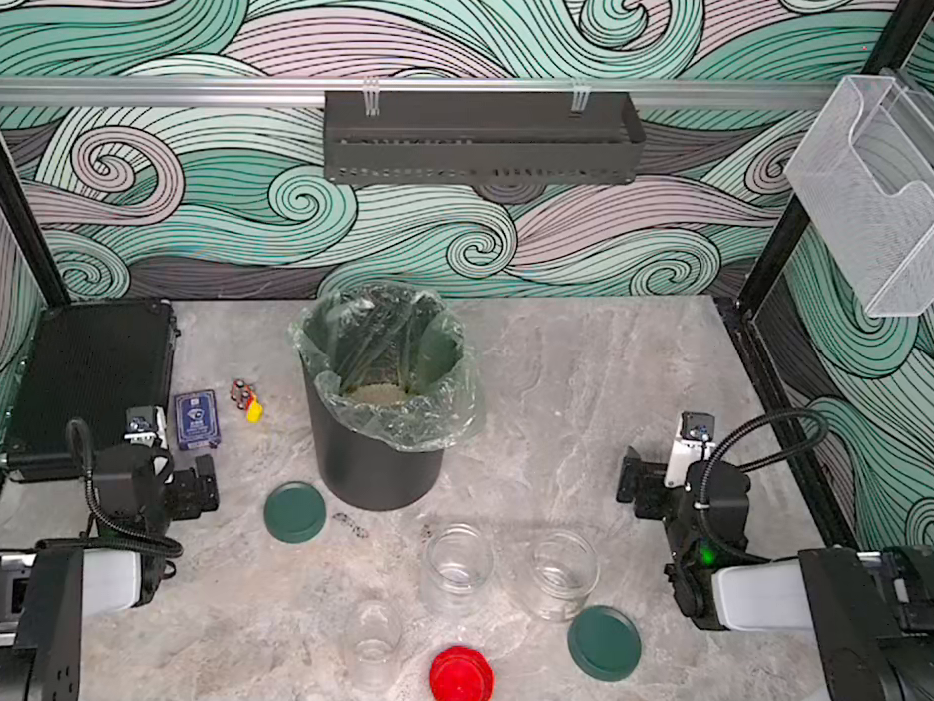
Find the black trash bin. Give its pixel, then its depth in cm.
(360, 468), 96.0 cm
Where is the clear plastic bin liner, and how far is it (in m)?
(393, 365), 1.009 m
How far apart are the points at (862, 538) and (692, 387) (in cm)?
30.0
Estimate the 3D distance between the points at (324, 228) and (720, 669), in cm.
81.8
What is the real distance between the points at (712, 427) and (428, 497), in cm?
37.4
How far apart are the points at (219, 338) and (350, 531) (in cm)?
41.5
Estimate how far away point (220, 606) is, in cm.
90.1
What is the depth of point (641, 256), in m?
1.221
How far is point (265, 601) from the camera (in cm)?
90.3
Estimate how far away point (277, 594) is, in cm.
90.9
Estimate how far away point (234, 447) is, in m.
1.055
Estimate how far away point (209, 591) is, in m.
0.914
